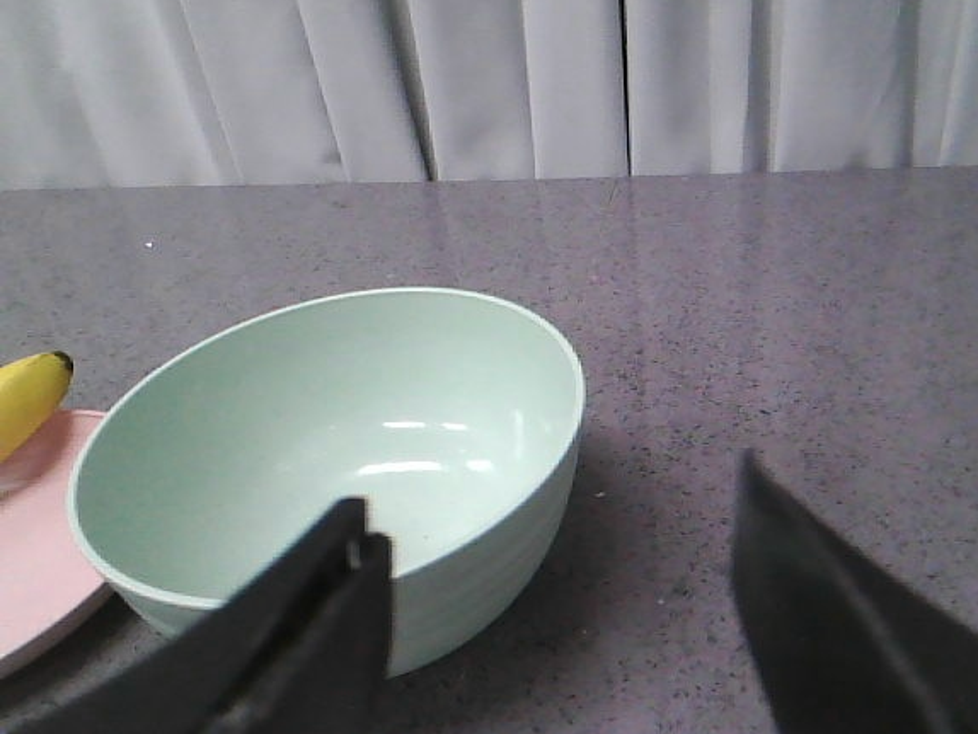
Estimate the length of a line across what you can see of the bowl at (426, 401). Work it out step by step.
Physical size ≈ 19.3 cm
Edges: (101, 424), (563, 507)
Apparent size = √((563 − 101)² + (507 − 424)²) = 469 px
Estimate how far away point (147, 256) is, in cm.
73.8
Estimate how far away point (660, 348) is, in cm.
53.0
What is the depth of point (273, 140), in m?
0.835
